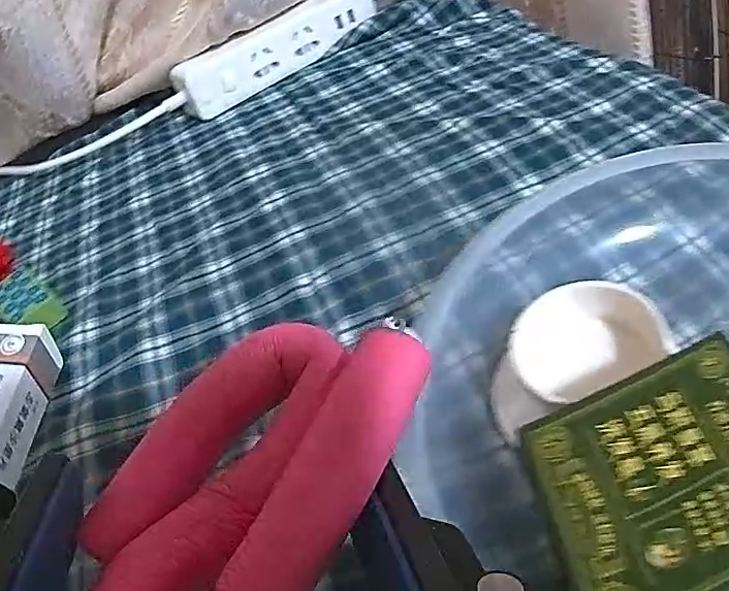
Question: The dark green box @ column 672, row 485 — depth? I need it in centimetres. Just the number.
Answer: 13.2

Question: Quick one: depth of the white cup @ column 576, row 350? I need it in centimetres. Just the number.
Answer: 19.5

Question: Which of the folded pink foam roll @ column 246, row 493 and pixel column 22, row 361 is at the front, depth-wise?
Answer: folded pink foam roll @ column 246, row 493

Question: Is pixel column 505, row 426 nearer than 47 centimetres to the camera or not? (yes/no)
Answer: yes

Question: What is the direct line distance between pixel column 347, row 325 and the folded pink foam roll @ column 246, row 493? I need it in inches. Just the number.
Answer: 6.0

